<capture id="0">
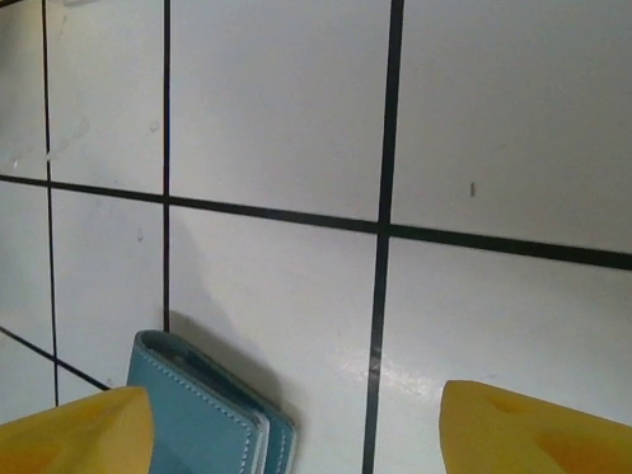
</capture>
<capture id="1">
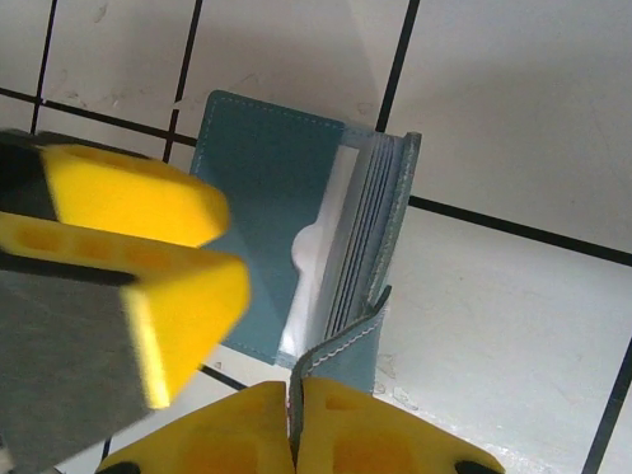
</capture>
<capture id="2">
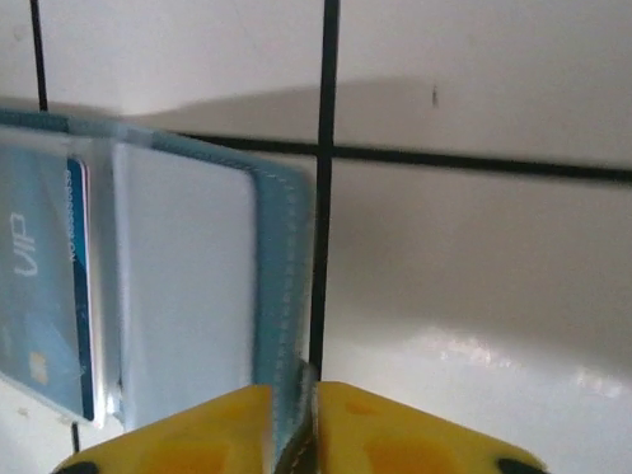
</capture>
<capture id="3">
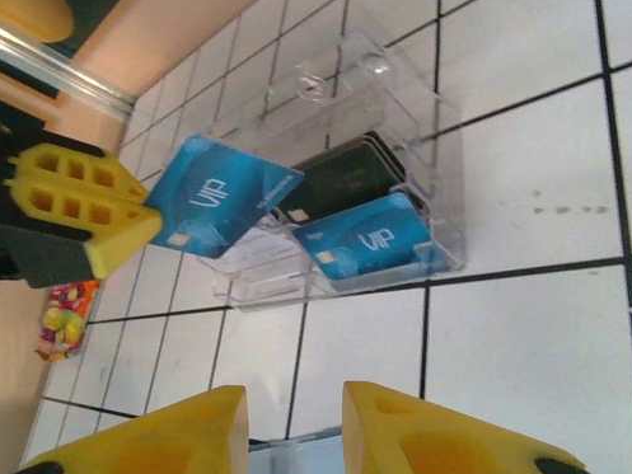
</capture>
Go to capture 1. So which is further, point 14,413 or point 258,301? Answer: Point 258,301.
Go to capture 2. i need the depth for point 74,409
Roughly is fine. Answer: 17cm.
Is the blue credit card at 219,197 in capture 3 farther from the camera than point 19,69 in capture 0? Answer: No.
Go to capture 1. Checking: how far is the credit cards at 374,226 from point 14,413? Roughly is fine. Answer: 13cm.
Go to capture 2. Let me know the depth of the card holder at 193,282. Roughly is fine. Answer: 14cm.
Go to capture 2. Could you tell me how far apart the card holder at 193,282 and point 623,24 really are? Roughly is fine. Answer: 11cm.
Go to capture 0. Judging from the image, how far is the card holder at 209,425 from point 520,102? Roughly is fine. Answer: 14cm.
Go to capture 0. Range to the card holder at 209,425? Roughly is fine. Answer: 18cm.
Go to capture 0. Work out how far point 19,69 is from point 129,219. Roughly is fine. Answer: 13cm.
